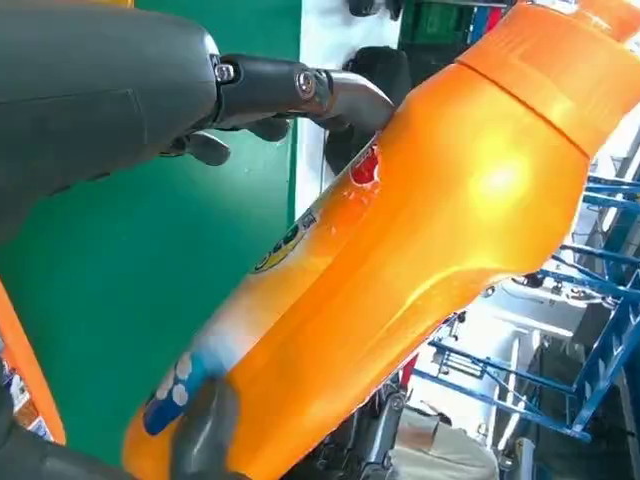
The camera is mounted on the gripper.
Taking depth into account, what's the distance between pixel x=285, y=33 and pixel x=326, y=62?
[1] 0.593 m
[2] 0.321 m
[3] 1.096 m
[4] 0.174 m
4
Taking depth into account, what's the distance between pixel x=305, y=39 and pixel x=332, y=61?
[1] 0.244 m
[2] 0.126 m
2
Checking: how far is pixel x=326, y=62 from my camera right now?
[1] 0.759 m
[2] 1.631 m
1
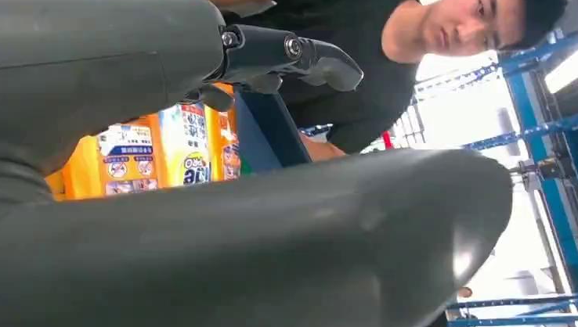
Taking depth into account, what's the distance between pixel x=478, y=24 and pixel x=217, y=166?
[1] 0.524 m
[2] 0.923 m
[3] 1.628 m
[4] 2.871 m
1
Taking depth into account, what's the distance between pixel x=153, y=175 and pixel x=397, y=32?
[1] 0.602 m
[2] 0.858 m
1
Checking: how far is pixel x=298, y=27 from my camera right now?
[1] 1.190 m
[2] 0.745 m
2
